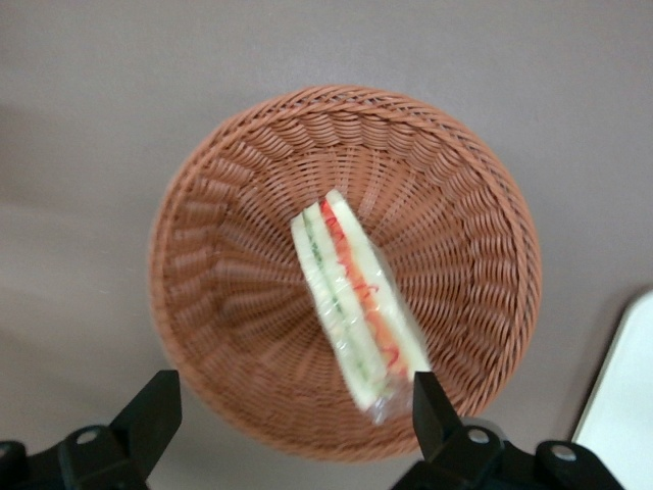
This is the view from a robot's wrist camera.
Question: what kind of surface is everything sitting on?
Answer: A plain, smooth grey surface.

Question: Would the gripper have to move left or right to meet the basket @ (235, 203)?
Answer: left

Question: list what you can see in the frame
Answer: A wrapped sandwich in a round woven basket, part of a white object at the right edge, and the black gripper fingers.

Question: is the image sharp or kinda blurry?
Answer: Slightly soft, but clear enough

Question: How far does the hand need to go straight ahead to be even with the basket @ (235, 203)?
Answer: 7.0 inches

